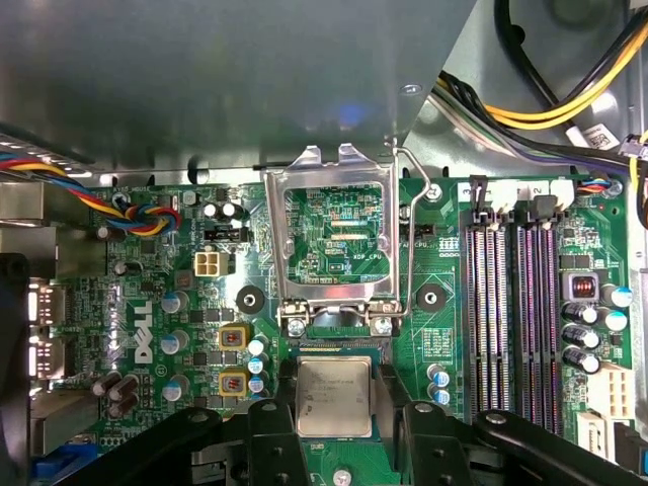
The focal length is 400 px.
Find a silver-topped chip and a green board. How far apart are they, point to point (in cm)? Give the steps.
Silver-topped chip: at (332, 393), depth ≈ 15.9 cm
Green board: at (153, 334), depth ≈ 17.1 cm
Difference across the image ≈ 7.9 cm
Depth difference = 17.1 - 15.9 = 1.2 cm
Distance = √(difference across the image² + depth difference²) = √(7.9² + 1.2²) = 8.0 cm
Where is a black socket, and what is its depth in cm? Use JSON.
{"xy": [340, 347], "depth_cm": 16.5}
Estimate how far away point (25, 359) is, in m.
0.12
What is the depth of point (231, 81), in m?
0.10
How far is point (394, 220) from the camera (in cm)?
14.9
